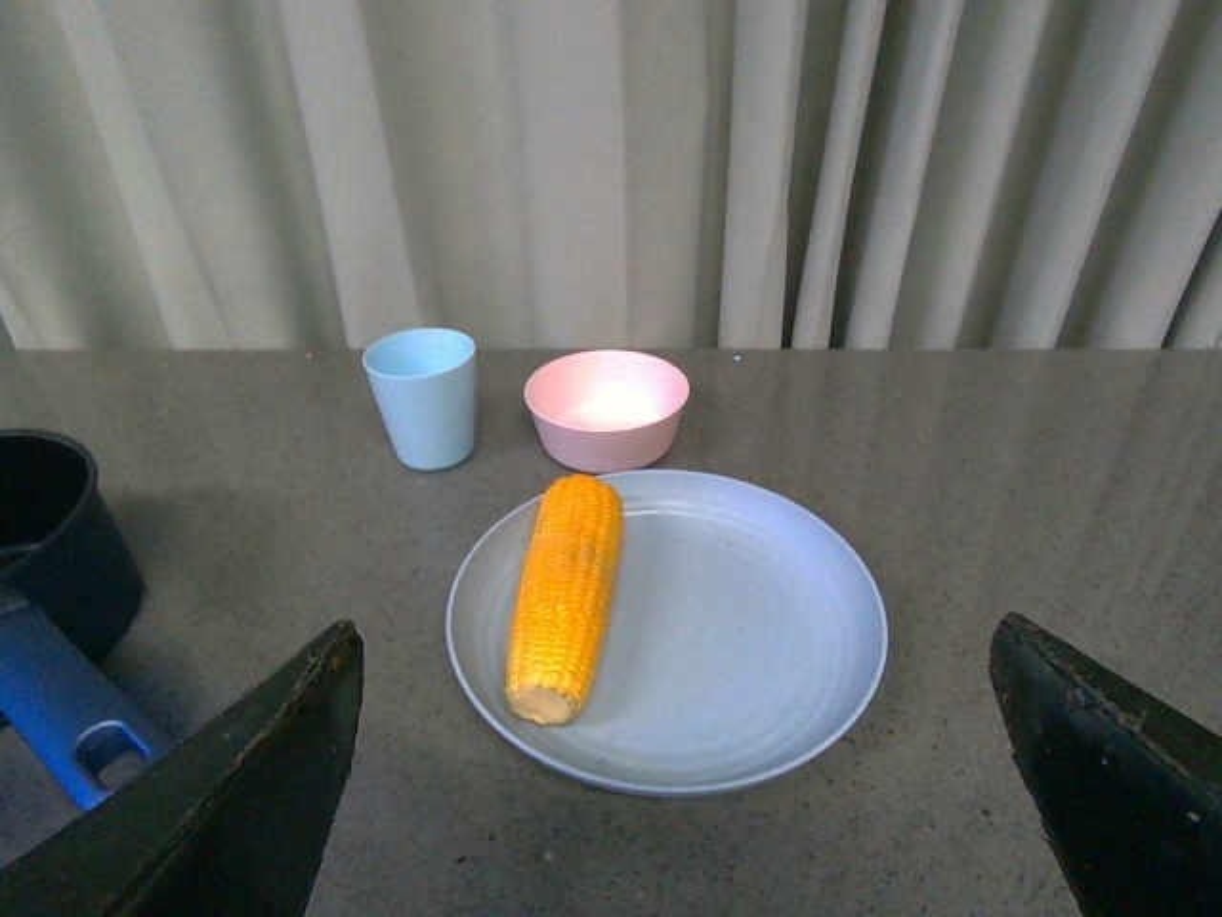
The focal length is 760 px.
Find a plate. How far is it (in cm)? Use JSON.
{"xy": [745, 650], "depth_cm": 39.7}
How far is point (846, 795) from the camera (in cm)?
33.3
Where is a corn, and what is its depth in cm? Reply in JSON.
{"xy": [566, 587], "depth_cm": 37.9}
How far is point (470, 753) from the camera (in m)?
0.353
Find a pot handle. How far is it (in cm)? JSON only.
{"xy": [90, 736], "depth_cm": 26.0}
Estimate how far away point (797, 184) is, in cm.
63.1
